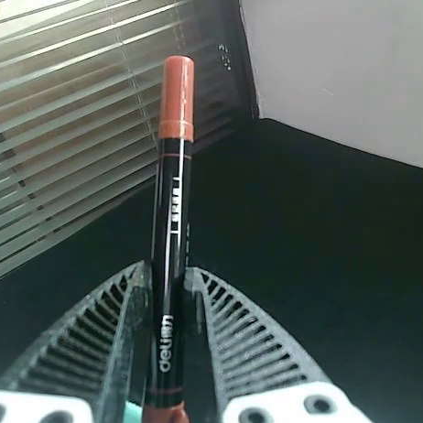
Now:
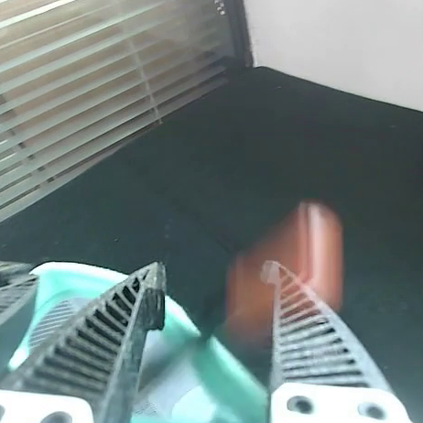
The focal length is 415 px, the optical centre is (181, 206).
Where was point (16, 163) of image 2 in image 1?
[24, 214]
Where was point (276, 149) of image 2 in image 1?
[284, 205]
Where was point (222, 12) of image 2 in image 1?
[229, 67]
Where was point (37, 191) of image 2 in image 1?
[44, 242]
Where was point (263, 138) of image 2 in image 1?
[271, 193]
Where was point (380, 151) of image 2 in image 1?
[389, 211]
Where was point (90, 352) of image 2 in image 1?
on the gripper
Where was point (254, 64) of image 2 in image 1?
[260, 116]
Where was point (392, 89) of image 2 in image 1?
[399, 147]
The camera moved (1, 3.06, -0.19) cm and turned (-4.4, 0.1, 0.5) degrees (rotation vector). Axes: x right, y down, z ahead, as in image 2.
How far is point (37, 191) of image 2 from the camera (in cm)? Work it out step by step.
Match in image 1: (44, 242)
Lens distortion: small
Corrected for the turn = (44, 242) rotated by (4.4, -0.1, -0.5) degrees = (44, 211)
Parallax in y = 211 - 191 = 20 px
Pixels from centre = 211 - 206 = 5 px
Depth = (focal length * move down - pixels from centre * move ahead) / parallax = (415 * 3.06 - 5 * (-0.19)) / 20 = (1269.9 - (-0.95)) / 20 = 1270.85 / 20 = 63.5 cm
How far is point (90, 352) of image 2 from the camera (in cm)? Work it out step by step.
Match in image 1: it moves with the camera, so can't triangulate
Depth by eye ≈ 9.6 cm
